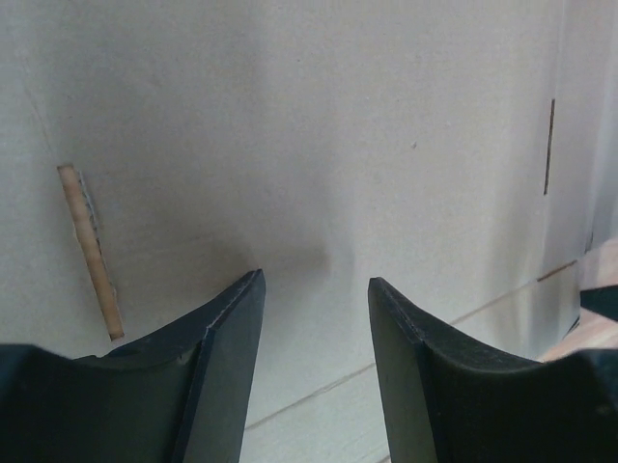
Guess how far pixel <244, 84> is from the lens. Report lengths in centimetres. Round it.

~13 centimetres.

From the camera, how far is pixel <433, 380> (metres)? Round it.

~0.07 metres.

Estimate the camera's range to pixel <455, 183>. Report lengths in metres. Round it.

~0.20 metres.

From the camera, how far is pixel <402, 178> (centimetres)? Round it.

~18 centimetres.

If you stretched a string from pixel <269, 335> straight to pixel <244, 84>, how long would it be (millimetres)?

~99 millimetres.

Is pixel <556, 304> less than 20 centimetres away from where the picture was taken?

No.

